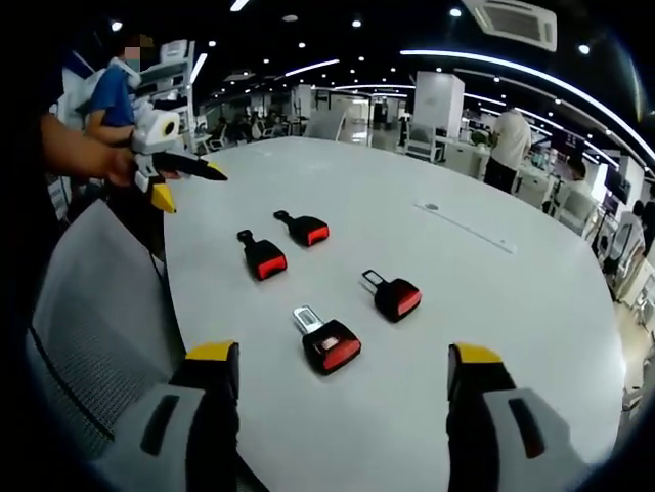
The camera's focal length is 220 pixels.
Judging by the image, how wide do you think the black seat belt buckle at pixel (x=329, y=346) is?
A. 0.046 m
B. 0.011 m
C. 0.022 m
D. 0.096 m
A.

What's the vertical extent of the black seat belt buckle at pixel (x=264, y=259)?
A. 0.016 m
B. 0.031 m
B.

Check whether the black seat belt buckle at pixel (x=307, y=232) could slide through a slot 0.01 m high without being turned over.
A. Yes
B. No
B.

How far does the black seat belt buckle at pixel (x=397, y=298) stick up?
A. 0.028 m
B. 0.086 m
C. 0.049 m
A.

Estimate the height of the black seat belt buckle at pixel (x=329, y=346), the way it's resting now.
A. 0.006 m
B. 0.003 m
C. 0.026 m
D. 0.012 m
C.

